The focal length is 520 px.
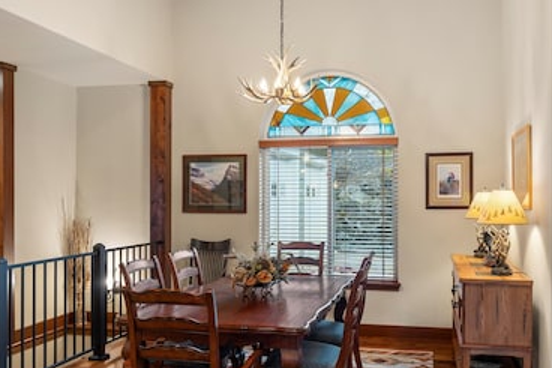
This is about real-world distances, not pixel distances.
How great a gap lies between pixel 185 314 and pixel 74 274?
9.52 feet

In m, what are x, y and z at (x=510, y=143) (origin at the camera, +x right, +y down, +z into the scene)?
(2.07, -0.36, 4.43)

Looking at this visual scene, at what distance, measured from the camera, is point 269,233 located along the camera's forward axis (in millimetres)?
5638

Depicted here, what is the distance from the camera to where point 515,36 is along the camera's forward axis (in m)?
4.11

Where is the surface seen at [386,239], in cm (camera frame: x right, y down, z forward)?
(113, 57, 525)

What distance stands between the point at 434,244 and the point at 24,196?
413cm

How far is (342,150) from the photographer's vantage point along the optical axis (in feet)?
17.8

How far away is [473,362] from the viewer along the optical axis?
11.9 feet

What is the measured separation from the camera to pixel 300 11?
5532mm

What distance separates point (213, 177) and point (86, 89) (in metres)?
1.79

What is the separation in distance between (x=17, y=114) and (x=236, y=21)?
238 cm

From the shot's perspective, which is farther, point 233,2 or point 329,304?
point 233,2

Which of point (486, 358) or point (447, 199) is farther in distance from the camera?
point (447, 199)

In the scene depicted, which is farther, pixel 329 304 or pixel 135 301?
pixel 329 304

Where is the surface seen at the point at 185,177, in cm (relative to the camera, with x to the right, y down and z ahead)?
(-98, -6, 589)

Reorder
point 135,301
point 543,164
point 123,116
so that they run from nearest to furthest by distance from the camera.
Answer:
point 135,301, point 543,164, point 123,116

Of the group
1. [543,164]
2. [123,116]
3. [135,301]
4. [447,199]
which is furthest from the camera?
[123,116]

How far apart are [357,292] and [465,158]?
2.62 metres

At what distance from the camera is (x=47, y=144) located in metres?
5.82

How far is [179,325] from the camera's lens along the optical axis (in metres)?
2.34

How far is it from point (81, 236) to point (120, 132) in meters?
1.21

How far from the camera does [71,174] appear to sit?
6.12m

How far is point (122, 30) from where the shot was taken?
199 inches
